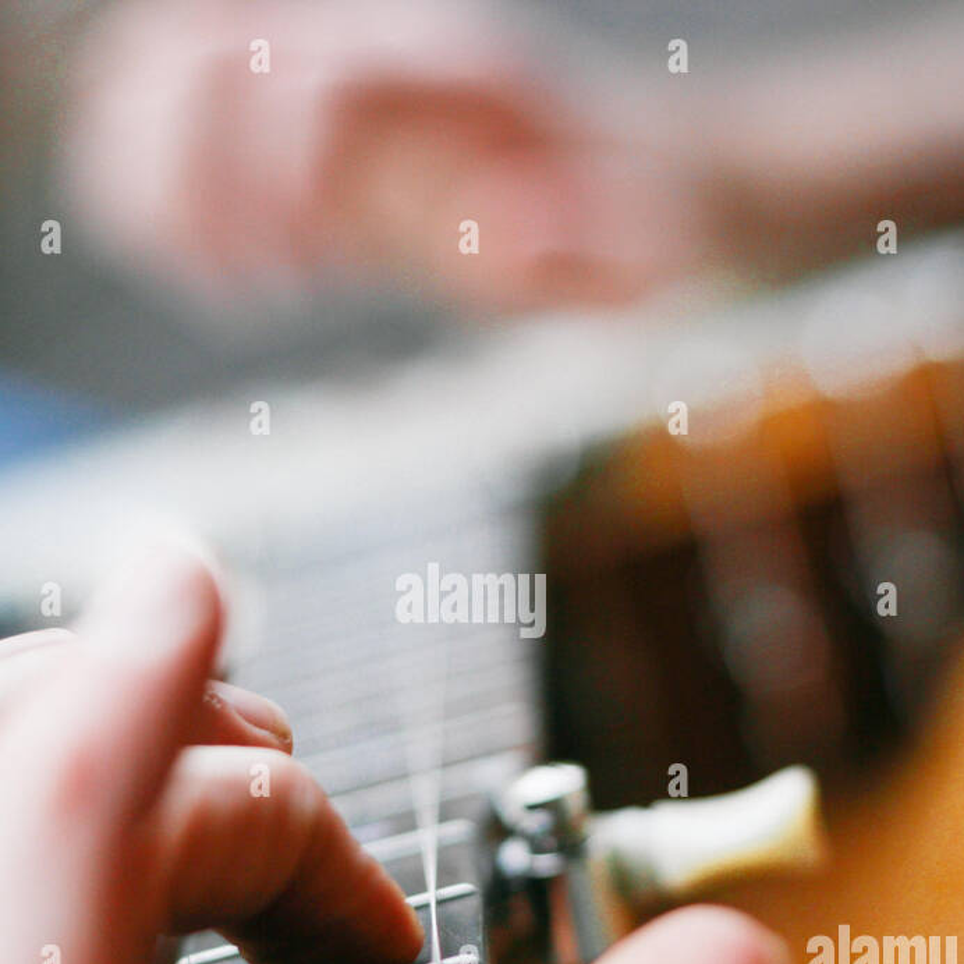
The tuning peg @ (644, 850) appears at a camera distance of 198mm.
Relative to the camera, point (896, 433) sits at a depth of 255mm.
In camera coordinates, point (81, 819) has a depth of 136mm.
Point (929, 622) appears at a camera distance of 232mm.
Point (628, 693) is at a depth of 245mm.
